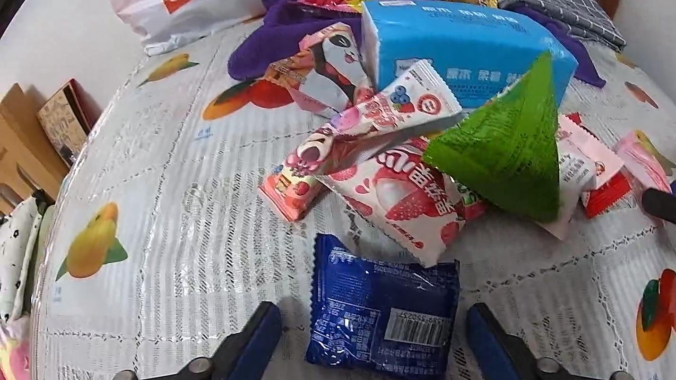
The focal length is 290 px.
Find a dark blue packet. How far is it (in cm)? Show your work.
Location: (384, 318)
Edges: (311, 298), (452, 328)
Size in the image = sqrt((452 - 311)**2 + (328 - 298)**2) = 144 px
Real size ~ 5.5 cm
Depth = focal length * real size / size in the image = 290 * 5.5 / 144 = 11.1 cm
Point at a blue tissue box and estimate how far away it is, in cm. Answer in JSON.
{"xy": [481, 49], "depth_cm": 14.9}
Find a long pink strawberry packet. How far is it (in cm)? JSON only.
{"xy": [419, 105], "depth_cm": 14.8}
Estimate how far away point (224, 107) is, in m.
0.195
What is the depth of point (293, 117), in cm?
18.4
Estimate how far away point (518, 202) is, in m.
0.124
